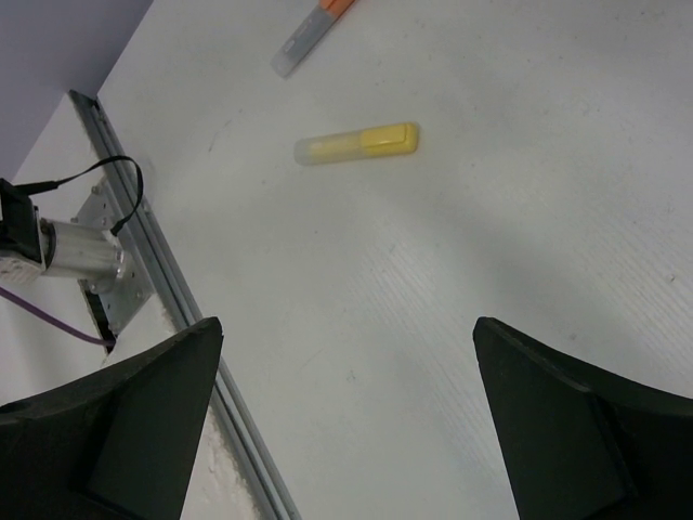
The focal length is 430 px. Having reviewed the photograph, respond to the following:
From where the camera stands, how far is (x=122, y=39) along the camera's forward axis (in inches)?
24.53

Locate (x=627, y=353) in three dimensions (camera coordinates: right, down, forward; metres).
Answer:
(0.166, 0.055, 0.254)

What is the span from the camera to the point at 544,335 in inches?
10.99

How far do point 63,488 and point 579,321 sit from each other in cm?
27.8

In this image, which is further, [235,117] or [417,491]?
[235,117]

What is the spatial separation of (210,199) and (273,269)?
123 millimetres

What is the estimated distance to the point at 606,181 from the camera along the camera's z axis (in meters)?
0.270

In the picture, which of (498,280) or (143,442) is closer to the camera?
(143,442)

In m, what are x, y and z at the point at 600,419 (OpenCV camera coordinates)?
(0.045, 0.028, 0.076)

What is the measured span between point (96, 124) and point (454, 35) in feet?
1.736

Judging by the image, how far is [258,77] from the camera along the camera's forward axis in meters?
0.446

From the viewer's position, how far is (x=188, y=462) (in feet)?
0.391

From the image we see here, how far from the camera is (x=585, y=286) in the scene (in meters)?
0.270

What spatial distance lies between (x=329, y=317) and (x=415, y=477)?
140mm

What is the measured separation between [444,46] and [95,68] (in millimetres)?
563

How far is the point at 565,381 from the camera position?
88mm

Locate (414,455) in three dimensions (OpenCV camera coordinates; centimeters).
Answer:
(4.6, 14.3, 31.5)

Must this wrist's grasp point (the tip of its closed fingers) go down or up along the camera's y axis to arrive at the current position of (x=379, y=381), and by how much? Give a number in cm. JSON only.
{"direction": "down", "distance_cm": 7.1}

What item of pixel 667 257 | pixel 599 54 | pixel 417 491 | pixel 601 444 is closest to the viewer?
pixel 601 444

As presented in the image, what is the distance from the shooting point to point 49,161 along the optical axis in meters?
0.653

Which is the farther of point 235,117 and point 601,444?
point 235,117

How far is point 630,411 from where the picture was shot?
0.068m

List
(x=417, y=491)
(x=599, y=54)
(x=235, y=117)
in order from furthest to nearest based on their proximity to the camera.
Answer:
(x=235, y=117)
(x=417, y=491)
(x=599, y=54)

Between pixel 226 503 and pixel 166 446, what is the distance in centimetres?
35.2

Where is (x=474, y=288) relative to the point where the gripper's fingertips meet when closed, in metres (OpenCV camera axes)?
(0.090, -0.005, 0.158)

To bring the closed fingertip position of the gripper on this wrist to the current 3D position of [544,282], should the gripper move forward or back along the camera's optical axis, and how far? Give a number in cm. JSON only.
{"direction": "forward", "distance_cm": 13.4}

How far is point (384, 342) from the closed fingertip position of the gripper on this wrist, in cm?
19.6
